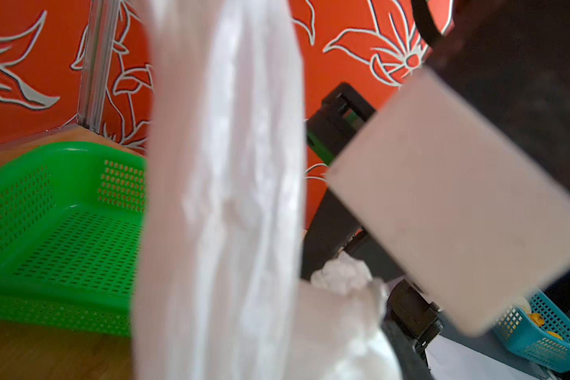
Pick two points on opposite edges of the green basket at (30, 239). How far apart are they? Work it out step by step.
True span: about 20.6 cm
Opposite edges: (18, 321), (39, 147)
Span in pixels = sqrt((39 - 18)^2 + (321 - 147)^2) = 175 px
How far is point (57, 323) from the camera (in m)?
0.29
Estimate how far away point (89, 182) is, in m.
0.43
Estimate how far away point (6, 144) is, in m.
0.49
